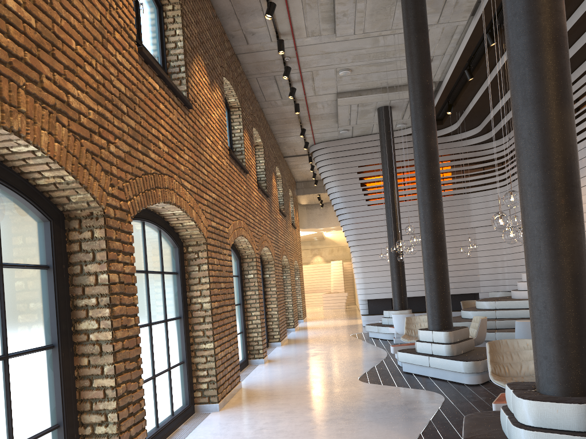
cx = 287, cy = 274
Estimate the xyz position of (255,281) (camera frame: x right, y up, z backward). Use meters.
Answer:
(-0.65, -0.15, -10.36)

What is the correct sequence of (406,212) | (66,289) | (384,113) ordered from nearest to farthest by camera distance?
(66,289) < (384,113) < (406,212)

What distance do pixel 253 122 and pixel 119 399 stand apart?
882 centimetres

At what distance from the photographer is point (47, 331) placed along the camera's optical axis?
11.7 feet

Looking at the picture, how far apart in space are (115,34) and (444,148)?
13151 millimetres

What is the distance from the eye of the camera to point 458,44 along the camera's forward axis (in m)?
10.2

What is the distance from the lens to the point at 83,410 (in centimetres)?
376

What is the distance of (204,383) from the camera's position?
6.58 m

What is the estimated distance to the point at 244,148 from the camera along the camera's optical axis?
10041mm

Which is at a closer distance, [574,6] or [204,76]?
[204,76]

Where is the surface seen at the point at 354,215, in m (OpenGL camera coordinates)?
(2.20, 1.92, -16.45)

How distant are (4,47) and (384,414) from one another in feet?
16.2

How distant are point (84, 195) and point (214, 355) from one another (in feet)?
11.3

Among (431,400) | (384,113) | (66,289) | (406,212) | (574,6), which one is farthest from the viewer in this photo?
(406,212)

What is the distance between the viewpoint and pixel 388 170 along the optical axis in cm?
1303

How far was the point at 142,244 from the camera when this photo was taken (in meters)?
5.42

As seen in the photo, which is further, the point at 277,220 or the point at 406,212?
the point at 406,212

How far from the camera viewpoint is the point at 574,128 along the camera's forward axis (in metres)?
3.31

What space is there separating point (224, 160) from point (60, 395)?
521cm

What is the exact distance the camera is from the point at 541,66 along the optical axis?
3.29 meters

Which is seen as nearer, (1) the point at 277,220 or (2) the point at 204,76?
(2) the point at 204,76

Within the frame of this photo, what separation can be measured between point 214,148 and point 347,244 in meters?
30.0

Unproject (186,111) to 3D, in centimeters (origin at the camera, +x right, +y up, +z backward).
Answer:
(-122, 199, -615)
